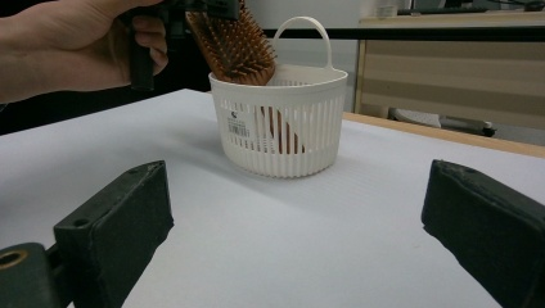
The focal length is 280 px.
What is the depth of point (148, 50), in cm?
30.7
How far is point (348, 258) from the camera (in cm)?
20.1
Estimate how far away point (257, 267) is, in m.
0.20
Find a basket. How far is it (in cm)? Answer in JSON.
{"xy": [279, 118], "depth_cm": 26.8}
